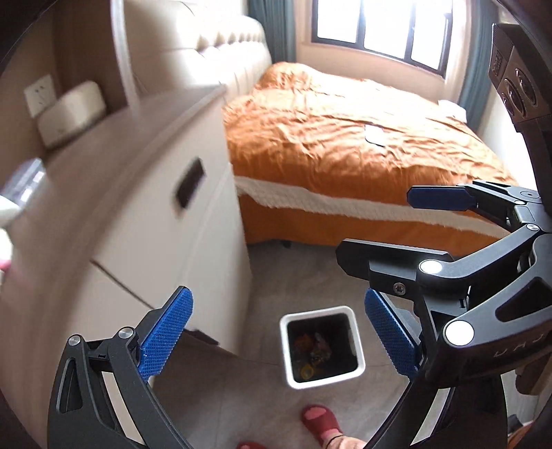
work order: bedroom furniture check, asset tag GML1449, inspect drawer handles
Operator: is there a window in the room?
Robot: yes, there is
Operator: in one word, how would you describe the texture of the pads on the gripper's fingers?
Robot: ribbed
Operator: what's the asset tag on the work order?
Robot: GML1449
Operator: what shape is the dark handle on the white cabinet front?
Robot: it's a small rectangle.
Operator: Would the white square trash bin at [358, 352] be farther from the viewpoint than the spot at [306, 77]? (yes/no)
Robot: No
